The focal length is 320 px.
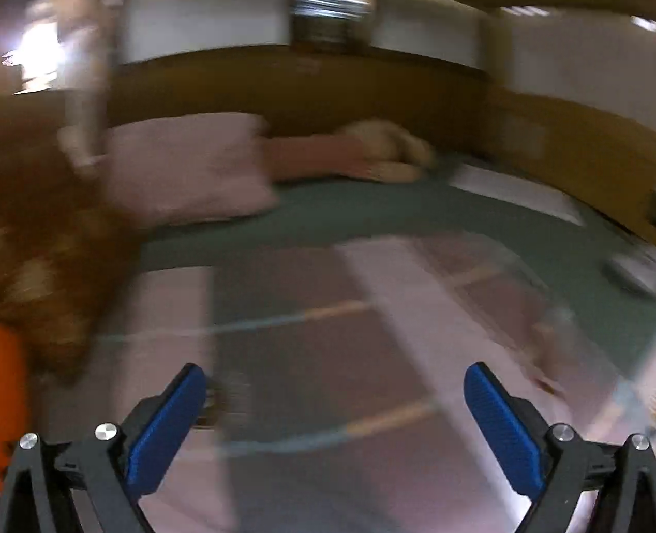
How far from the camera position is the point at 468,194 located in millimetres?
1002

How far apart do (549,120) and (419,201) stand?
0.96 meters

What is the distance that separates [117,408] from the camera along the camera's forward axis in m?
0.31

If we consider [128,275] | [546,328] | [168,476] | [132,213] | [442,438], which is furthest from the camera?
[132,213]

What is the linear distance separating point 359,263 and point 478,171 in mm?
981

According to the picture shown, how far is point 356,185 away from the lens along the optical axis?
1019mm

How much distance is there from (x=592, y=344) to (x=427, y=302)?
0.32m

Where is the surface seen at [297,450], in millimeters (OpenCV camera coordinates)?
(-33, 193, 295)

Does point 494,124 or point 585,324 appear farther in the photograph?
point 494,124

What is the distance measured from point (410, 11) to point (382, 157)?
896 mm

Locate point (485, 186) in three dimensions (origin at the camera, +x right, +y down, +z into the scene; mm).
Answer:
(603, -315, 1097)

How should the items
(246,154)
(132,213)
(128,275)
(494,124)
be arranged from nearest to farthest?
(128,275), (132,213), (246,154), (494,124)

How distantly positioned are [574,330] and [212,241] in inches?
29.70

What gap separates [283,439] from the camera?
1.005ft

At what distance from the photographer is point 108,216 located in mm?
528

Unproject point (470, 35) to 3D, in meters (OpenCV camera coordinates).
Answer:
(0.772, -1.289, 1.285)

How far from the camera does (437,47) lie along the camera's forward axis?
129.0 cm

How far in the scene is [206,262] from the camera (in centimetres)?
60.8

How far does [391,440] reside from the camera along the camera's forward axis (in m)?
0.31

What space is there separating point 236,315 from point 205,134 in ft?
2.15

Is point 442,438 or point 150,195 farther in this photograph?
point 150,195

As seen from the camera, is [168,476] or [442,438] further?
[442,438]

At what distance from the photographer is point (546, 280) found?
0.57 m
